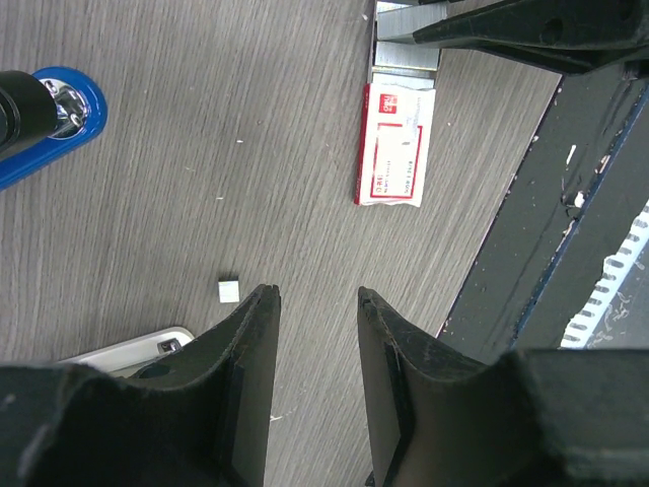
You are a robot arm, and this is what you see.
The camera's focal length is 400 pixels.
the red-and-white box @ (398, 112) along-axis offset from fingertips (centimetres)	11.5
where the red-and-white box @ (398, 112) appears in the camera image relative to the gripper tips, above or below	above
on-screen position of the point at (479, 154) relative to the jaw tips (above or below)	above
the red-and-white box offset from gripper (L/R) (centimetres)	right: 4.4
